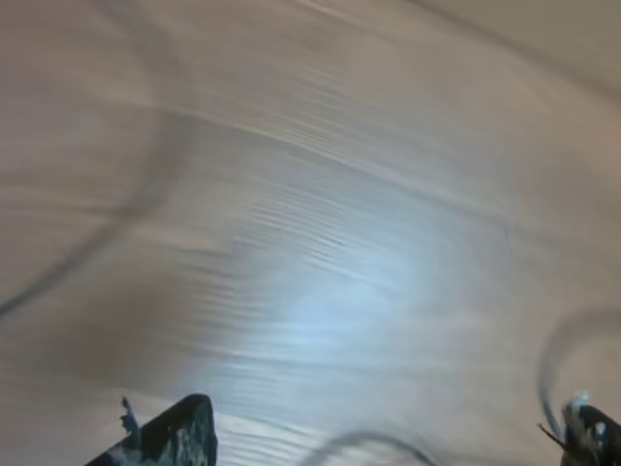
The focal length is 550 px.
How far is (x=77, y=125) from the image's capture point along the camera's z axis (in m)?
0.43

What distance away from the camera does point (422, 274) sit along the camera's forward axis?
1.516 feet

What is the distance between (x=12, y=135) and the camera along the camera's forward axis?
0.42 metres

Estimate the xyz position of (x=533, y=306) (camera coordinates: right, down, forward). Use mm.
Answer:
(201, 67, 477)

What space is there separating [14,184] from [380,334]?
28.7cm

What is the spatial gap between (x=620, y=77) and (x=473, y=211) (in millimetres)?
196

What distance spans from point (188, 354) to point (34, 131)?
0.19m

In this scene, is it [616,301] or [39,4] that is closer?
[39,4]

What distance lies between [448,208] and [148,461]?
1.398 ft

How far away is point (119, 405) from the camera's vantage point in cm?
41.4

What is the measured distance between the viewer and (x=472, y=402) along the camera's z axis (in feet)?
1.50

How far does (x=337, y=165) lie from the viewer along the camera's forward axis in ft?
1.51

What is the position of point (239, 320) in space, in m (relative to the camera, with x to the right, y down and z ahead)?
(-0.052, 0.067, 0.434)

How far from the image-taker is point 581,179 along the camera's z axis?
50.0cm

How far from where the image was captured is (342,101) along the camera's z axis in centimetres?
46.7

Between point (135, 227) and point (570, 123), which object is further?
point (570, 123)

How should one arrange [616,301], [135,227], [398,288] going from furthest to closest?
[616,301], [398,288], [135,227]

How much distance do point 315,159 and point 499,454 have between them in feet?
0.97

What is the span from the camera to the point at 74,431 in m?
0.41

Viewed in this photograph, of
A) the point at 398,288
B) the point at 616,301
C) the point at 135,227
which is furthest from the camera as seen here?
the point at 616,301

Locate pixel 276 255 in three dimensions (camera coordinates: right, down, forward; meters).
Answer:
(-0.025, 0.018, 0.444)

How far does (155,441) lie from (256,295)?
360 millimetres
